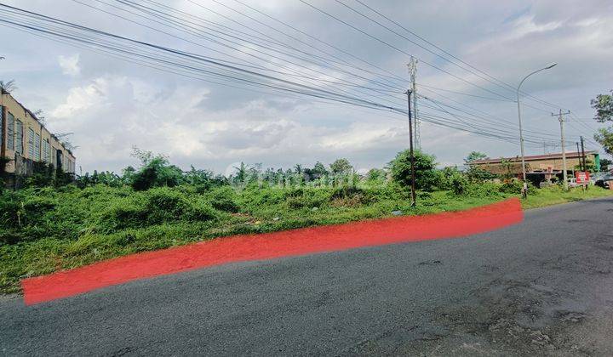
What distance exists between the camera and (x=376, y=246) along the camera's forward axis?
27.6 ft

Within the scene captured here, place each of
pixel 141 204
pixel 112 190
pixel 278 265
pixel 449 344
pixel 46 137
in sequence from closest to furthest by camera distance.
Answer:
pixel 449 344, pixel 278 265, pixel 141 204, pixel 112 190, pixel 46 137

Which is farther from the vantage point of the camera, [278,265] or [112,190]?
[112,190]

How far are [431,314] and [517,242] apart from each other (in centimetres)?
596

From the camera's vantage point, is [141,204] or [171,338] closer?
[171,338]

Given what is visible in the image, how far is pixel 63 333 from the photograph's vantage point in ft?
12.8

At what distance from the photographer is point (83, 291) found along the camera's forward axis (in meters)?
5.47

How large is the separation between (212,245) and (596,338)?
26.6 feet

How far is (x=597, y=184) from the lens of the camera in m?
40.9

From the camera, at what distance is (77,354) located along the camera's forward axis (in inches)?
134

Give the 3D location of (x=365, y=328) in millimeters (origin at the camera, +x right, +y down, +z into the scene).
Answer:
(707, 1795, 3756)

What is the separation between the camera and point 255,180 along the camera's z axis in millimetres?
23812

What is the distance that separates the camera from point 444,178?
24312mm

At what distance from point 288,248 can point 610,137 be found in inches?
1362

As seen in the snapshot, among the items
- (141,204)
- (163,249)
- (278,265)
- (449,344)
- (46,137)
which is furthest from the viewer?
(46,137)

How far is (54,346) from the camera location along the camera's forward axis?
3.62 metres

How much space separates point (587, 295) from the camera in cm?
489

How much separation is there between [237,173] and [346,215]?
44.8 feet

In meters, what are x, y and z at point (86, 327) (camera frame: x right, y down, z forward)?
(-2.83, 1.92, 4.04)

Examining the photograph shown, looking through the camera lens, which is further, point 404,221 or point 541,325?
point 404,221

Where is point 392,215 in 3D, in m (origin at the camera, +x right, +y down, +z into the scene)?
(3.95, 1.71, 14.53)

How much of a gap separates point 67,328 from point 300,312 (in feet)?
9.82

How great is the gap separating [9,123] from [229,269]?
942 inches
